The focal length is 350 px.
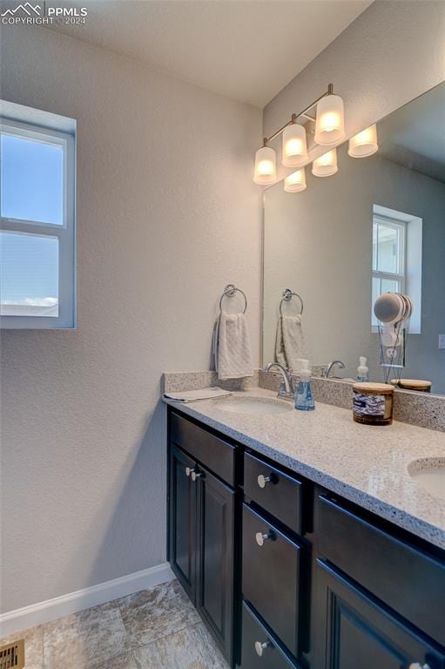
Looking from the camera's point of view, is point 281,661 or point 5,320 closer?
point 281,661

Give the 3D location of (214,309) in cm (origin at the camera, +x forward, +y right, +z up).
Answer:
(179, -4, 13)

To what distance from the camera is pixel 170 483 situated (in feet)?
5.36

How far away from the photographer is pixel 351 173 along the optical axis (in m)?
1.42

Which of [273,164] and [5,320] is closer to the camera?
[5,320]

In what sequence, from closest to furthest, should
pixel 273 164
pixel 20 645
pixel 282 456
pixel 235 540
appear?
pixel 282 456 < pixel 235 540 < pixel 20 645 < pixel 273 164

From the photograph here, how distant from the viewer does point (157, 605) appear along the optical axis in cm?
151

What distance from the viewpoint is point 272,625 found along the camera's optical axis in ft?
3.05

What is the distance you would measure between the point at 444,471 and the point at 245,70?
1.81 meters

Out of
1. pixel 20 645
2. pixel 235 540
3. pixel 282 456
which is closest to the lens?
pixel 282 456

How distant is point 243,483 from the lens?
1.08m

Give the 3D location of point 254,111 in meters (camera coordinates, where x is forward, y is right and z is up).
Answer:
(1.88, 0.18, 1.21)

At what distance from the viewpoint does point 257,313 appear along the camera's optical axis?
192 cm

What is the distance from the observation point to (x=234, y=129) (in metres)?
1.83

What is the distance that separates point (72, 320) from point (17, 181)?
0.63 metres

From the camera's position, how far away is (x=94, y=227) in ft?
4.94

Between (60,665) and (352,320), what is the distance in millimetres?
1667

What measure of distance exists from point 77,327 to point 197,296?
58 centimetres

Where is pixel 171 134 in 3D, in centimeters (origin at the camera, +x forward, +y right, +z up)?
(167, -25, 96)

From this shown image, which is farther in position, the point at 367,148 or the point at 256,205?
the point at 256,205

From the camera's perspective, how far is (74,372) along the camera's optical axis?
148 centimetres

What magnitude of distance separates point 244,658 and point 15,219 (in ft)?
5.94

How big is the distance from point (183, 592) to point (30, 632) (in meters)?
0.62
